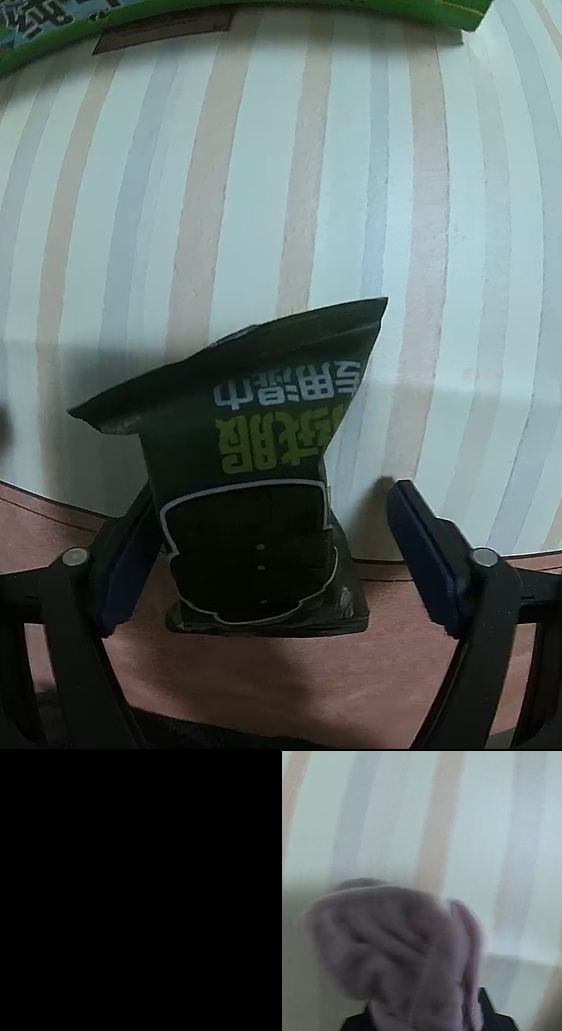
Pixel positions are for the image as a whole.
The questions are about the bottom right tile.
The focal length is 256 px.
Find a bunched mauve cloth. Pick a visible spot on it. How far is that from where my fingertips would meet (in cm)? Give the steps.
Where the fingertips would meet: at (426, 991), depth ≈ 13.1 cm
Bunched mauve cloth: at (400, 960), depth ≈ 9.2 cm
Forward = object depth − fingertip depth = 9.2 − 13.1 = -3.9 cm
Right of the fingertips ≈ -0.9 cm
Down from the fingertips ≈ -2.2 cm
Total distance = √(forward² + right² + down²) = √((-3.9)² + (-0.9)² + (-2.2)²) = 4.6 cm
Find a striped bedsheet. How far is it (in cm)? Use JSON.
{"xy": [467, 810], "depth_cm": 11.6}
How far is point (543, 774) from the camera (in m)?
0.113
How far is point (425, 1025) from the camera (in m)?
0.087
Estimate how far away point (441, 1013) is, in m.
0.087
